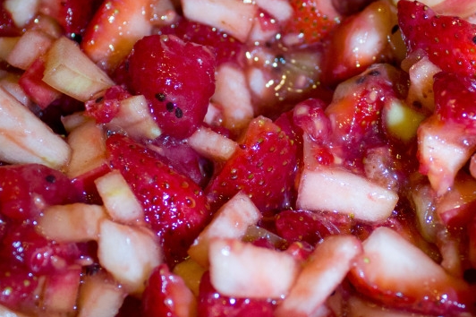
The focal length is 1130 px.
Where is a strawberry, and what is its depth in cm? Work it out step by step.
Location: (161, 195)
Edge pixels: (116, 134), (193, 239)
Span in the image = sqrt((193 - 116)^2 + (239 - 134)^2) = 130 px
True span: about 2.3 cm
Distance = focal length * true span / span in the image = 1130 * 2.3 / 130 = 20.0 cm
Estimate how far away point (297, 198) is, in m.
0.212
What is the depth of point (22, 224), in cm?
19.5
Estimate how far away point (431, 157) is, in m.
0.204
